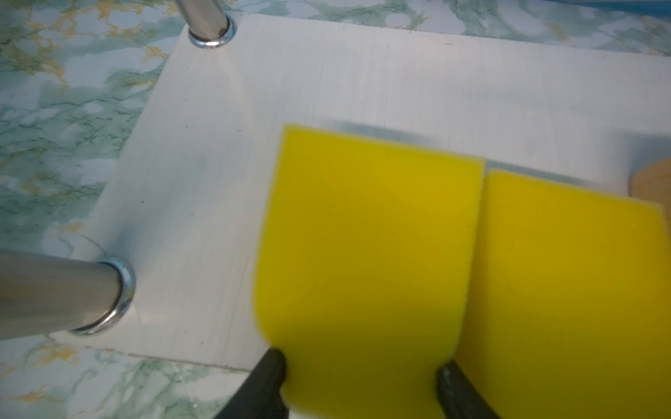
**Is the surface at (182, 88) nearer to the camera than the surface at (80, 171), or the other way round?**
the surface at (182, 88)

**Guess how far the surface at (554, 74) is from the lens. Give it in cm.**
15 centimetres

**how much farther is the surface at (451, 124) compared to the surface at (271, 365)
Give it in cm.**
7 centimetres

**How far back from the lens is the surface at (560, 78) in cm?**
15 centimetres

